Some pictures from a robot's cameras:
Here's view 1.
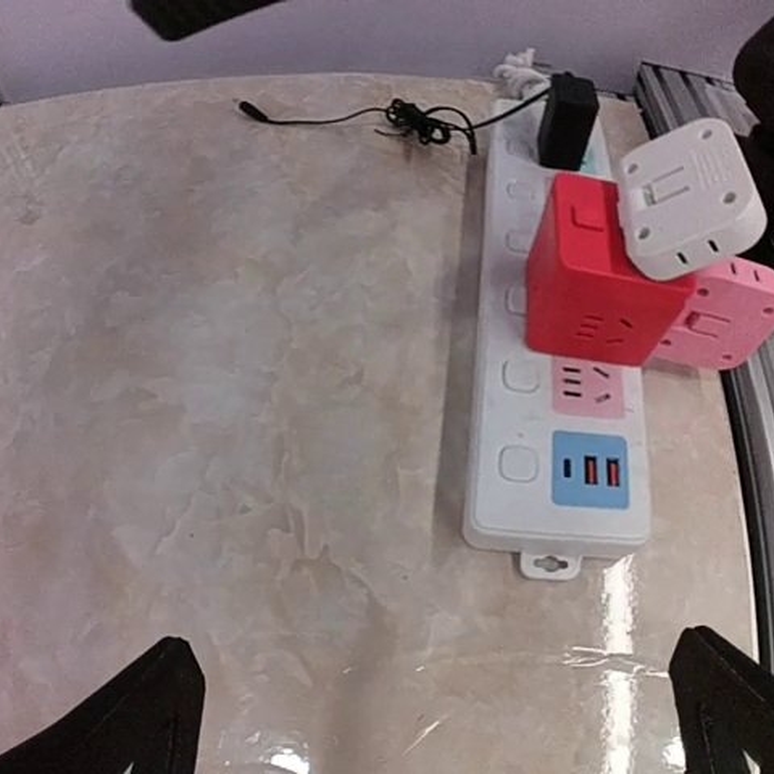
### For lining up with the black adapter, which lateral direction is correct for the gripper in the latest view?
right

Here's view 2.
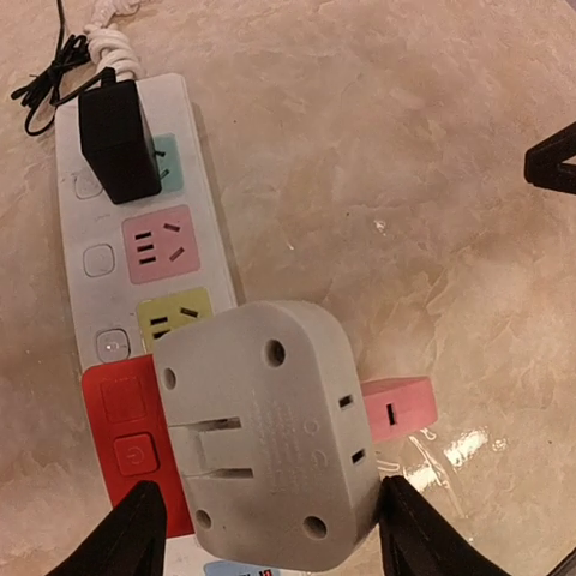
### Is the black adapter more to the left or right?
left

